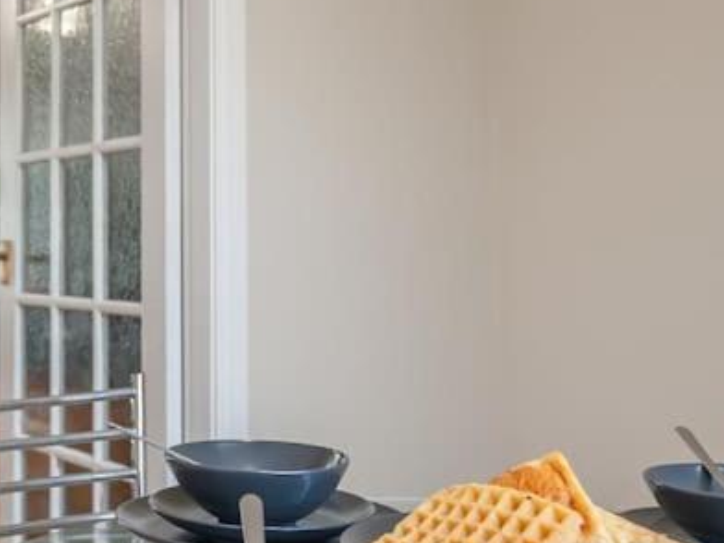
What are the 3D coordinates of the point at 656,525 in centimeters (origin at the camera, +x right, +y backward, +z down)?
(30, -128, 26)

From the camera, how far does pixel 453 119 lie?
3.01 metres

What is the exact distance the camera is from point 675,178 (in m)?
2.82

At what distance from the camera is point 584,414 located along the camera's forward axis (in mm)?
2994

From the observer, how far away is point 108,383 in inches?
104

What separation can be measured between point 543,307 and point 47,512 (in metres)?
1.40

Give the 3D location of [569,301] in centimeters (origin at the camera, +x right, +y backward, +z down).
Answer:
(50, -302, 7)

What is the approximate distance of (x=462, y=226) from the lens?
3.04 metres

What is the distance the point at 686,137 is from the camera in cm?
280

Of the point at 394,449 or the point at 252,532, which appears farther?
the point at 394,449

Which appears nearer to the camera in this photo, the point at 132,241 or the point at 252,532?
the point at 252,532

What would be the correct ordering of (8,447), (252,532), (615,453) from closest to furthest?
(252,532), (8,447), (615,453)

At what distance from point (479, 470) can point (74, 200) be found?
127cm

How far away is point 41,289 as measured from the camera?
280 cm

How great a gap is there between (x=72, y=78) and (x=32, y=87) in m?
0.19

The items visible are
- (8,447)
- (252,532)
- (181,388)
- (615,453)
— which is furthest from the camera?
(615,453)

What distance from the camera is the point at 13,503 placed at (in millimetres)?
2875

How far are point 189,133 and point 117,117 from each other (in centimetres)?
27

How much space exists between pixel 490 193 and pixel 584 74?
1.27 ft

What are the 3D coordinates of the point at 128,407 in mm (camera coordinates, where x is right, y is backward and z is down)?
(-521, -2517, 305)

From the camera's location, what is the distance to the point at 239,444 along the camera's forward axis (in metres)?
1.28

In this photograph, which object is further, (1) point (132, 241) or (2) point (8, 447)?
(1) point (132, 241)

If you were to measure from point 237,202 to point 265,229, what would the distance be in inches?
4.4
